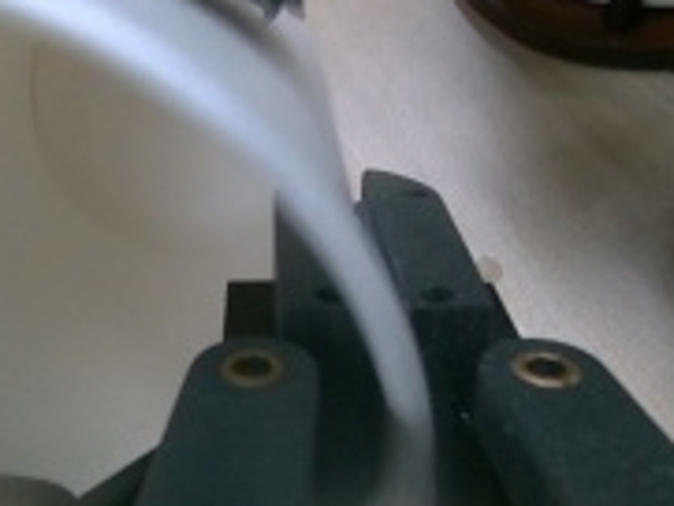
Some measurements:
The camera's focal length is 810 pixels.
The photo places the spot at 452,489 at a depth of 78 mm.
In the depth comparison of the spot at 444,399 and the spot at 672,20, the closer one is the spot at 444,399.
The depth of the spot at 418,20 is 215 mm.
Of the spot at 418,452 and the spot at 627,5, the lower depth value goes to the spot at 418,452.
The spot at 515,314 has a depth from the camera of 180 mm.
